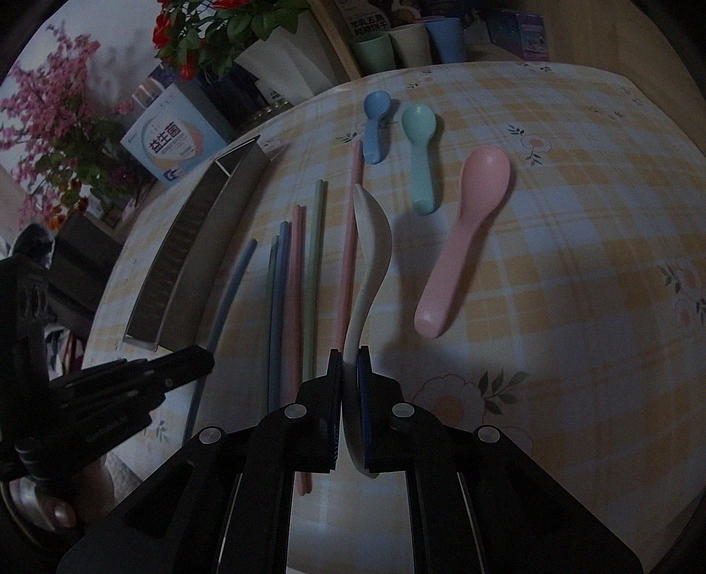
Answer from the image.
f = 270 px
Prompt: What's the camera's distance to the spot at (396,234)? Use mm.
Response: approximately 186 millimeters

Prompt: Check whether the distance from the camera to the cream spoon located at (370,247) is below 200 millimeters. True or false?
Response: true

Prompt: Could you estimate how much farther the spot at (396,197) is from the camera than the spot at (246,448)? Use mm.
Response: approximately 136 millimeters

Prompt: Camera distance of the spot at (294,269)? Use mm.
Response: approximately 203 millimeters

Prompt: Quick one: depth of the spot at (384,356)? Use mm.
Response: approximately 149 millimeters

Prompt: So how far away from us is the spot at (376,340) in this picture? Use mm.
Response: approximately 155 millimeters

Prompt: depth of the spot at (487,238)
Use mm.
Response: approximately 155 millimeters

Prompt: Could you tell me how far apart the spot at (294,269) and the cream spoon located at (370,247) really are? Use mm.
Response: approximately 92 millimeters

